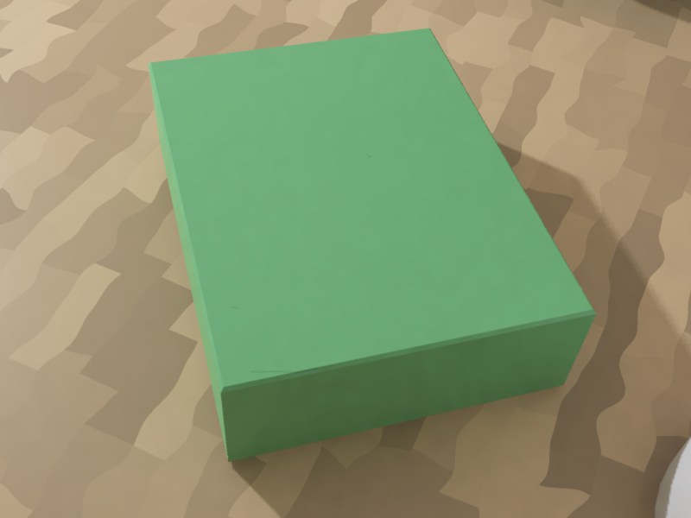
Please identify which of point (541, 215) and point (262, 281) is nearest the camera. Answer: point (262, 281)
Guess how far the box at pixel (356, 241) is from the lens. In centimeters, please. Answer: 20.0
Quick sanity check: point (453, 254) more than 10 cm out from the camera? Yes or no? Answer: yes
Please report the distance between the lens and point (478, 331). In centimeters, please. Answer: 18.5
